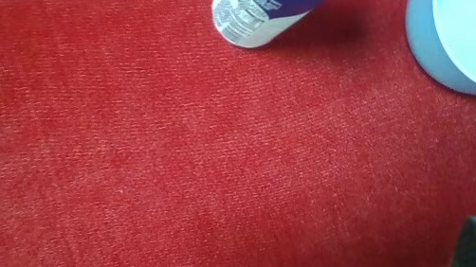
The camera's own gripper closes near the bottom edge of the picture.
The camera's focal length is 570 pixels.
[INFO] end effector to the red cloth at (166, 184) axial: 24.7 cm
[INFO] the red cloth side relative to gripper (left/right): left
